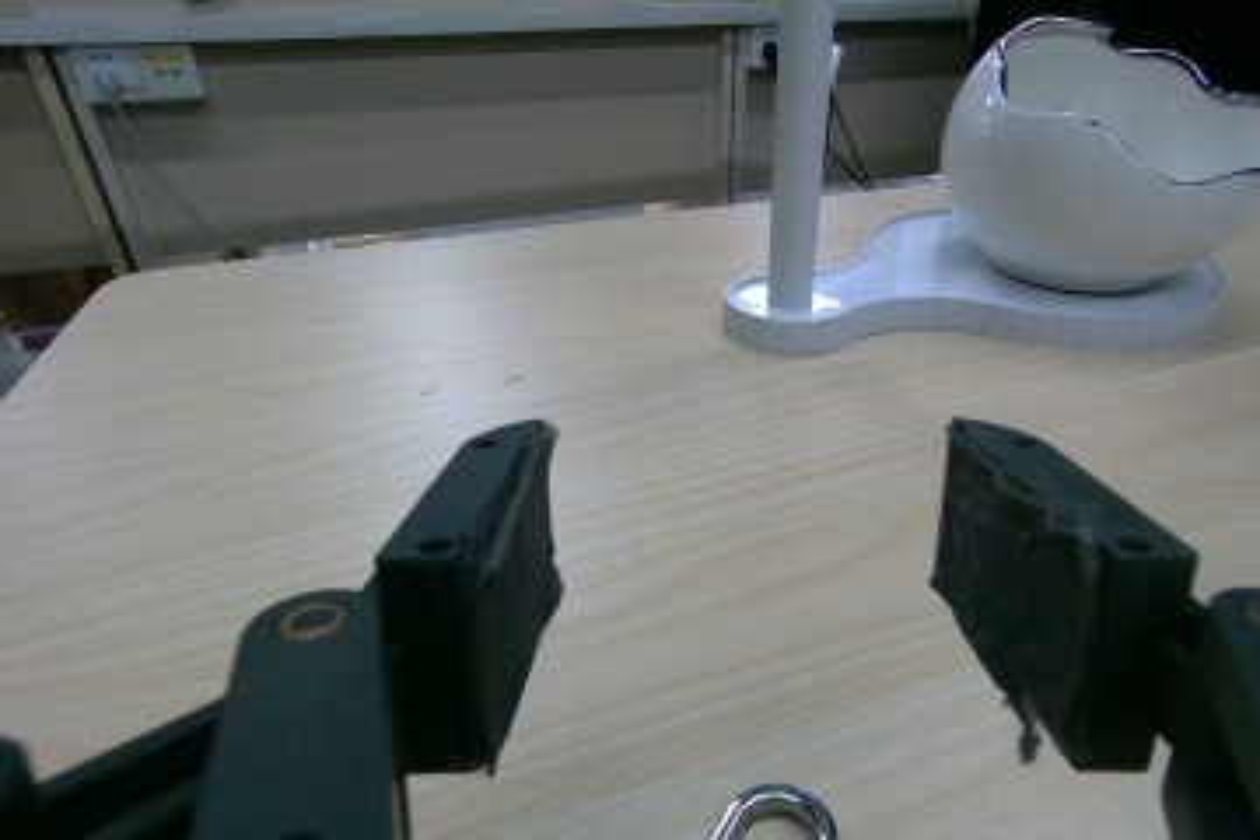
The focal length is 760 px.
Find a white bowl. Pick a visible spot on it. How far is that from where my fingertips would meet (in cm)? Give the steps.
Where the fingertips would meet: at (751, 470), depth ≈ 11.4 cm
White bowl: at (1111, 162), depth ≈ 29.1 cm
Ahead = object depth − fingertip depth = 29.1 − 11.4 = 17.7 cm
Right of the fingertips ≈ 15.4 cm
Down from the fingertips ≈ -10.7 cm
Distance = √(ahead² + right² + down²) = √(17.7² + 15.4² + (-10.7)²) = 25.8 cm
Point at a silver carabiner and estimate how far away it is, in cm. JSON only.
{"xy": [771, 799], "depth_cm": 14.9}
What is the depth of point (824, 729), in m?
0.164
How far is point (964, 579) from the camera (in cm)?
9.5
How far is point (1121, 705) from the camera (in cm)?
7.1
